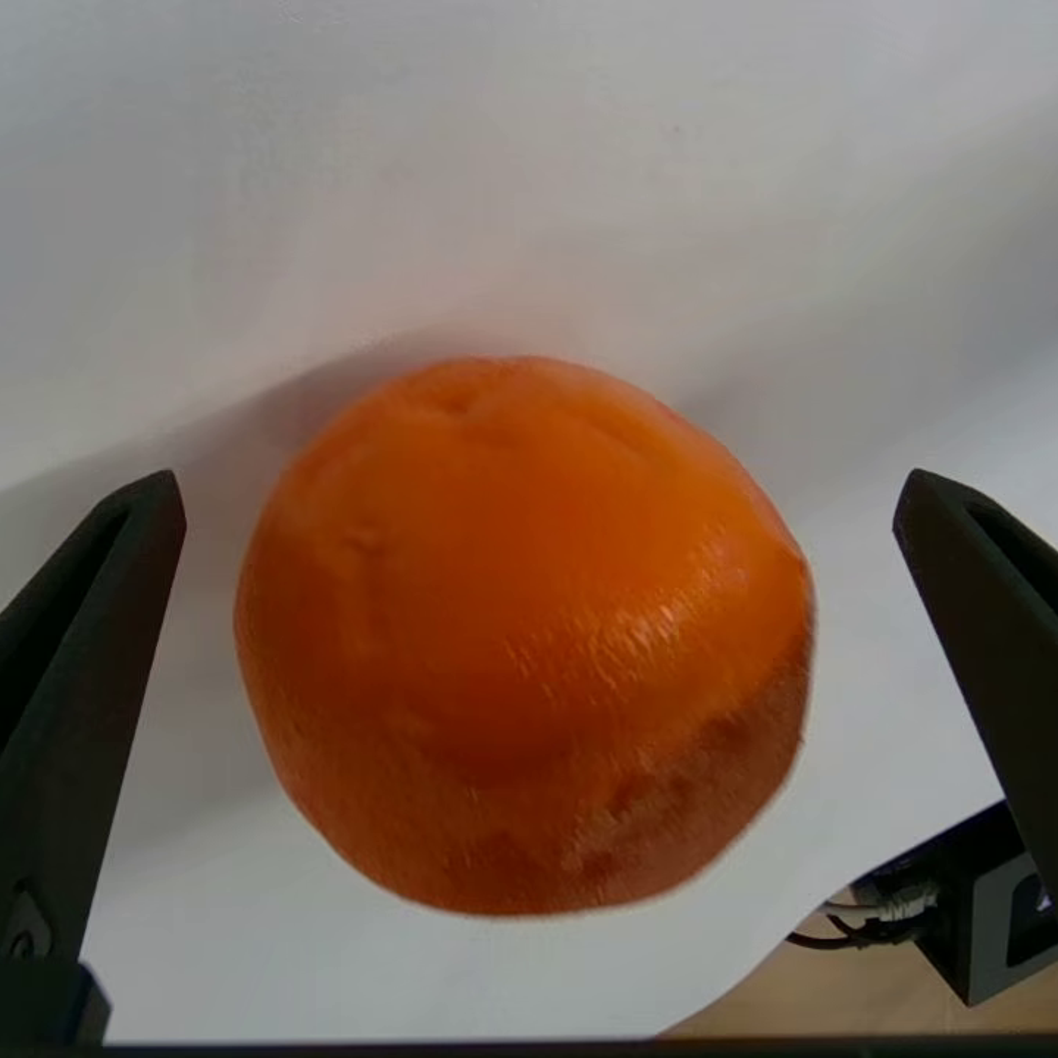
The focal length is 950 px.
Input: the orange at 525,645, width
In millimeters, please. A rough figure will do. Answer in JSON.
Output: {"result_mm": 70}
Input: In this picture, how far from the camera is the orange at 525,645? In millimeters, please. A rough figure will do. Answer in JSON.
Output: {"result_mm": 97}
